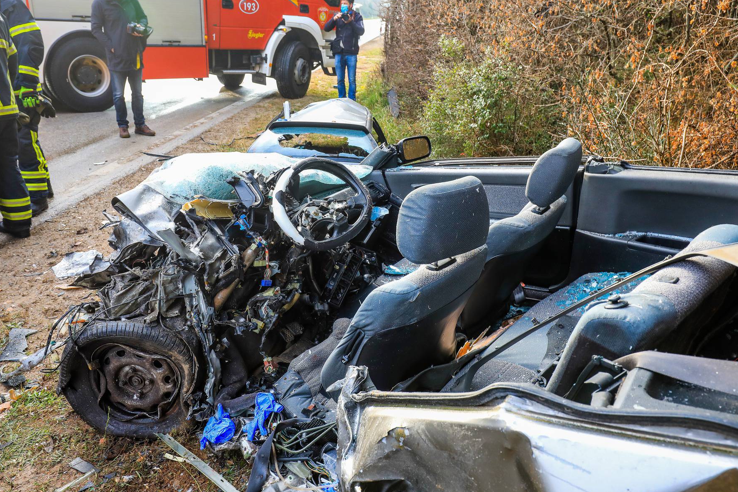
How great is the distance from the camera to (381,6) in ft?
45.6

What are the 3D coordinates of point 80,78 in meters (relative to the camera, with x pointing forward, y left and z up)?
(8.92, 4.88, 2.83)

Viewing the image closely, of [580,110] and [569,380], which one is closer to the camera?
[569,380]

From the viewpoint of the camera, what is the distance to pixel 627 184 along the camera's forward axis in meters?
3.03

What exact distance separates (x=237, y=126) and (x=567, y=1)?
17.8ft

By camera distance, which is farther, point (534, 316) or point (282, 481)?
point (534, 316)

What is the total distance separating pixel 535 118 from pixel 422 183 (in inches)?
125

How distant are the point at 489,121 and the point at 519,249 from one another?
4.11 meters

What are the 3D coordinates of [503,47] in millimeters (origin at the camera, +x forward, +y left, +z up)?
(6406, -1605, 2360)

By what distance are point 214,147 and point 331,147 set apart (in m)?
3.79

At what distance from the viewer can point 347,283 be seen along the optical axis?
299 centimetres

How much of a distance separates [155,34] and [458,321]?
30.8 feet

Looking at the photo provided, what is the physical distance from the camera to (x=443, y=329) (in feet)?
7.03

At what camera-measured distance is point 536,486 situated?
1168 mm

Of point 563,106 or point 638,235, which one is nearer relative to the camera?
point 638,235

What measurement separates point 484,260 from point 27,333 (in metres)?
3.15

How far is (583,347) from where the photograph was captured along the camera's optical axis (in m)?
1.49

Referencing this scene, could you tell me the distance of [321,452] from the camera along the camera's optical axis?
2.35 meters

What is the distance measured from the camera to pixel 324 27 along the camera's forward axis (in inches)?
468

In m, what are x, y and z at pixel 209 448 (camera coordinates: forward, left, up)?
(2.64, 0.80, -1.01)

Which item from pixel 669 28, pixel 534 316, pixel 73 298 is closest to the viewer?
pixel 534 316

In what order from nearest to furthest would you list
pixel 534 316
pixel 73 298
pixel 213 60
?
1. pixel 534 316
2. pixel 73 298
3. pixel 213 60

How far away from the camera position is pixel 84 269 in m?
2.73
